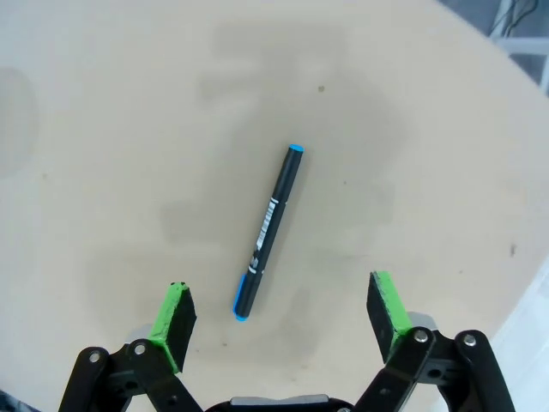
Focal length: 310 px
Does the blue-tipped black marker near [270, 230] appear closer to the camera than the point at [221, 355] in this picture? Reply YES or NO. YES
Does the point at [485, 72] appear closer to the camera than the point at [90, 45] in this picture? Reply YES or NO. NO
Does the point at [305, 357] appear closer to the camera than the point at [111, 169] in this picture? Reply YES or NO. NO
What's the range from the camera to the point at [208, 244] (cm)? 20.7 centimetres
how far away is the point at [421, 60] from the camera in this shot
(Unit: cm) 17.0 centimetres
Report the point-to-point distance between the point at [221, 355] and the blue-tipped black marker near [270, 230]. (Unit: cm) 13.3 centimetres
